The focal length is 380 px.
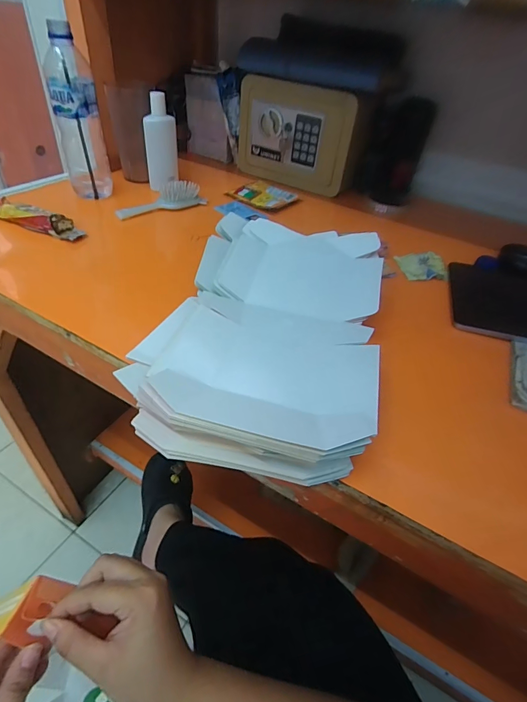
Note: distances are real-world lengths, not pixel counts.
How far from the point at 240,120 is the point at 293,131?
116 millimetres

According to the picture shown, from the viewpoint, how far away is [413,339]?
1.549ft

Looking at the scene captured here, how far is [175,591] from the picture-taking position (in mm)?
602

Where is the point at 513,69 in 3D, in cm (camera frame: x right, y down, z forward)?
(46.4, -52.2, 69.9)

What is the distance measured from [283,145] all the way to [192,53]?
1.013 feet

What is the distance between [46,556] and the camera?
98.7 cm

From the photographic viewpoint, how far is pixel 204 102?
76.0cm

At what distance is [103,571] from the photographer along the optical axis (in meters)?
0.288

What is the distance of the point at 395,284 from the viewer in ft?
1.719

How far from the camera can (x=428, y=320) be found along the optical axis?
0.463m

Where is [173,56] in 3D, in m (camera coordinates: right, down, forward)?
(-0.182, -0.595, 0.761)

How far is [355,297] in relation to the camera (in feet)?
1.357

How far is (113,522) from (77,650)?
0.895 meters

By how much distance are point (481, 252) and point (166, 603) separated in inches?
23.94

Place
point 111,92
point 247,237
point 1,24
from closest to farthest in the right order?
1. point 247,237
2. point 111,92
3. point 1,24

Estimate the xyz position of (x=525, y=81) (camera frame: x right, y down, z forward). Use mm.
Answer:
(474, -488, 682)

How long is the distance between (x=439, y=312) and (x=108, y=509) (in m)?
1.036

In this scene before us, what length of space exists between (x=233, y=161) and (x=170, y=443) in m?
0.707

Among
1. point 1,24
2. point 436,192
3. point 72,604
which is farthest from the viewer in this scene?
point 1,24

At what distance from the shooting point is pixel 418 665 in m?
0.751

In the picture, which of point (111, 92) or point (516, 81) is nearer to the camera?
point (111, 92)

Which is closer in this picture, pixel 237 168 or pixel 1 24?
pixel 237 168

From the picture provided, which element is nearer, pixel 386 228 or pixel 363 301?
pixel 363 301
